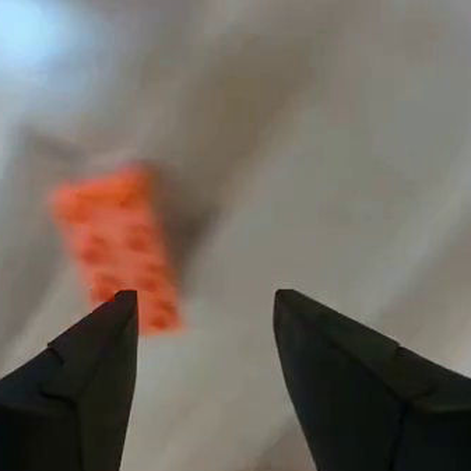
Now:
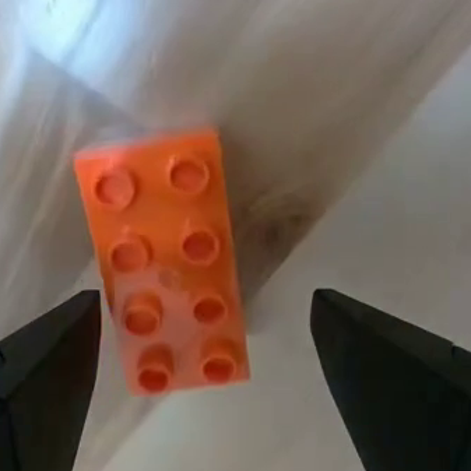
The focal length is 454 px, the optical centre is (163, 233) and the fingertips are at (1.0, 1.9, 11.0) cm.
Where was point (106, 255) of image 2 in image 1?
[76, 251]
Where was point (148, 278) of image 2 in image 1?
[105, 266]
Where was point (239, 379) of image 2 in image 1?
[175, 328]
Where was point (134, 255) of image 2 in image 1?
[96, 250]
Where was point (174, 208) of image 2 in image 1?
[121, 220]
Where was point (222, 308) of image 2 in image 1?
[160, 281]
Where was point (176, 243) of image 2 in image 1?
[122, 243]
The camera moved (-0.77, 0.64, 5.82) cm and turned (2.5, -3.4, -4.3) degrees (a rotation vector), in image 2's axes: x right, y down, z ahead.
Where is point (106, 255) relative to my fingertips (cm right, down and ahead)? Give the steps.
In image 1: (76, 251)
Lens distortion: small
Without the rotation = (76, 251) rotated by (-2.5, 3.4, 4.3) degrees = (102, 265)
Shift in y = 265 − 255 = 10 px
Pixels from centre = 265 − 233 = 32 px
Depth = (focal length × move down − pixels from centre × move ahead) / shift = (454 × 0.64 − 32 × 5.82) / 10 = (290.56 − 186.24) / 10 = 104.32 / 10 = 10.4 cm
Right of the camera = (x − centre x) × depth / focal length = (106 − 163) × 10.4 / 454 = -1.3 cm
Down from the camera = (y − centre y) × depth / focal length = (255 − 233) × 10.4 / 454 = 0.5 cm
From the fingertips = (right, down, depth) − fingertips = (-1.3, 0.5, 10.4) − (1.0, 1.9, 11.0) = (-2.3, -1.4, -0.6) cm
If I closed now, would that point be between the fingertips? maybe
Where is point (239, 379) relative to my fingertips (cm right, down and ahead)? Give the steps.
In image 1: (175, 328)
Lens distortion: small
Without the rotation = (175, 328) rotated by (-2.5, 3.4, 4.3) degrees = (194, 351)
Shift in x = 194 − 239 = -45 px
Pixels from centre = 194 − 163 = 31 px
Depth = (focal length × move right − pixels from centre × move ahead) / shift = (454 × (-0.77) − 31 × 5.82) / (-45) = (-349.58 − 180.42) / (-45) = -530 / (-45) = 11.8 cm
Right of the camera = (x − centre x) × depth / focal length = (239 − 163) × 11.8 / 454 = 2.0 cm
Down from the camera = (y − centre y) × depth / focal length = (379 − 233) × 11.8 / 454 = 3.8 cm
From the fingertips = (right, down, depth) − fingertips = (2.0, 3.8, 11.8) − (1.0, 1.9, 11.0) = (1.0, 1.9, 0.8) cm
If I closed now, would that point be between the fingertips? no
